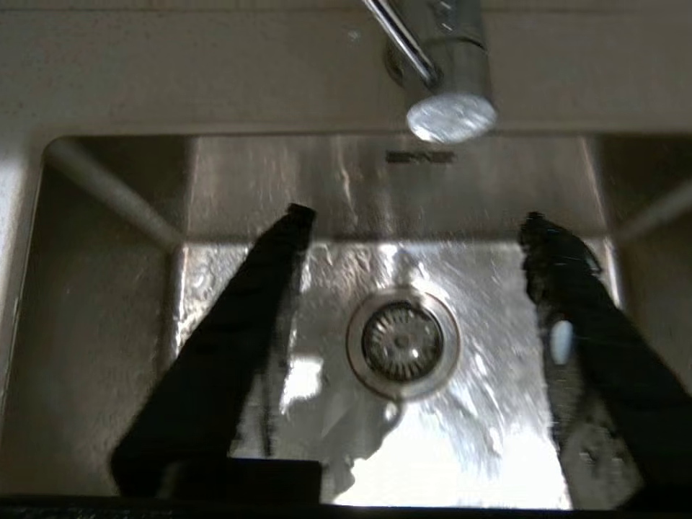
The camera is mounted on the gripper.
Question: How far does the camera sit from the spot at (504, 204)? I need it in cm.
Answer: That's 43 cm.

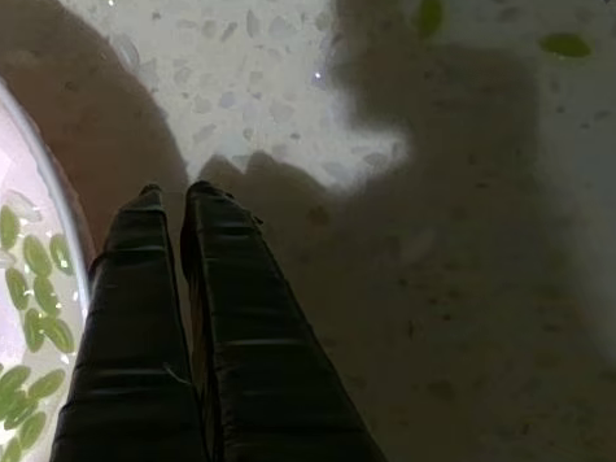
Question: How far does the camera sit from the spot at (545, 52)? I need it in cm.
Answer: That's 16 cm.

